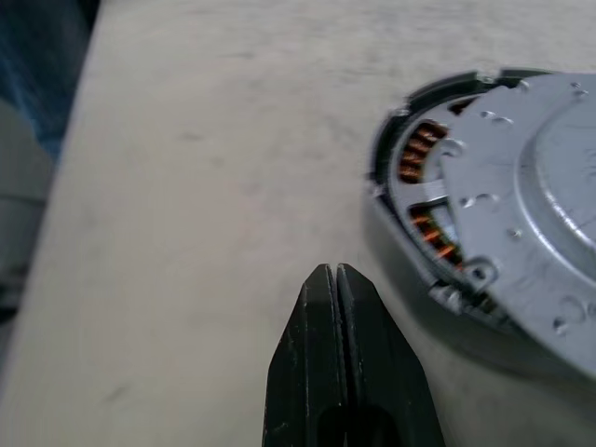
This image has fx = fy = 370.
<question>At what distance from the camera does the lid at pixel (521, 186) appear? I need it in centimeters. Just the number.</question>
<answer>7.9</answer>
<question>At what distance from the camera does the spot at pixel (358, 105) appear? I need it in centimeters. Just the number.</question>
<answer>13.6</answer>
<question>At what distance from the camera does the motor housing at pixel (380, 186) appear? I need it in centimeters. Just the number.</question>
<answer>9.7</answer>
<question>At what distance from the camera does the spot at pixel (94, 227) appear? I need it in centimeters. Just the number.</question>
<answer>11.5</answer>
<question>At what distance from the camera does the spot at pixel (508, 82) appear? I need it in centimeters. Just the number.</question>
<answer>10.7</answer>
<question>At what distance from the camera does the spot at pixel (448, 374) appear? I need it in centimeters. Just the number.</question>
<answer>8.5</answer>
